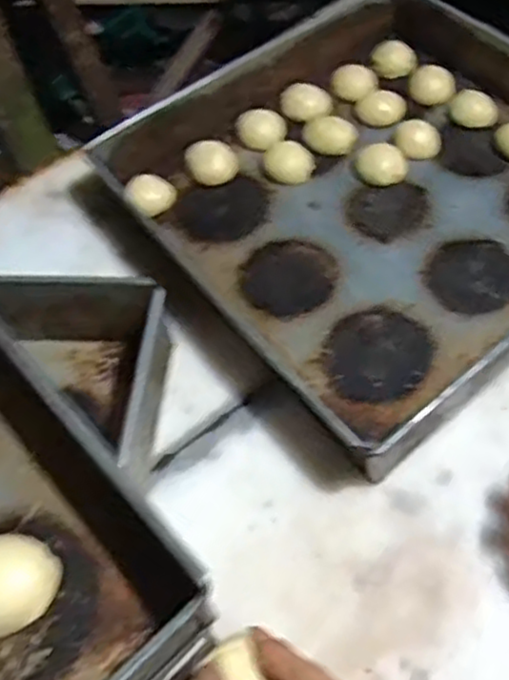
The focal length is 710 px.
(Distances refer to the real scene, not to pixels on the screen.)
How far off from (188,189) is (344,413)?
0.989ft

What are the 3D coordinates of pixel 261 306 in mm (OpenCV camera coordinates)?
(8, -31, 644)

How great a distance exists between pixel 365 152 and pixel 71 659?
50.4cm

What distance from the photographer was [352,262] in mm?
649

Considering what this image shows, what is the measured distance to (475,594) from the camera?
491 millimetres

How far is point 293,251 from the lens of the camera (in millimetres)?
666

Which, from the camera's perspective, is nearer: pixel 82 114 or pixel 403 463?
pixel 403 463

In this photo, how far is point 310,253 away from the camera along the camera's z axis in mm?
662

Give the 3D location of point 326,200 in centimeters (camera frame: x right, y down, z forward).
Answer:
(7.2, -13.8, 69.1)

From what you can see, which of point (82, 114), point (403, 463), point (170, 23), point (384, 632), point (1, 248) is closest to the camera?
point (384, 632)

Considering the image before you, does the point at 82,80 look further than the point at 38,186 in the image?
Yes

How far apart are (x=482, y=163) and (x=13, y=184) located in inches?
18.95

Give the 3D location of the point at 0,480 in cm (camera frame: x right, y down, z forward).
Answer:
(-13.8, 7.5, 42.6)

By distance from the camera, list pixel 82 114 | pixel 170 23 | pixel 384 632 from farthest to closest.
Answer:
pixel 170 23 → pixel 82 114 → pixel 384 632

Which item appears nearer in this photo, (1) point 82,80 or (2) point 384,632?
(2) point 384,632

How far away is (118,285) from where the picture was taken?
0.491 metres

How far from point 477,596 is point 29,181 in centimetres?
57.7

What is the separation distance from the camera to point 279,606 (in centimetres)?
49.9

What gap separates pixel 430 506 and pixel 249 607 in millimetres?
145

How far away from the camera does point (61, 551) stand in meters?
0.400

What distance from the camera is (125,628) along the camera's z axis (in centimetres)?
37.8

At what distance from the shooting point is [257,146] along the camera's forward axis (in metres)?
0.739

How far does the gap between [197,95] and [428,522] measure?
476 mm
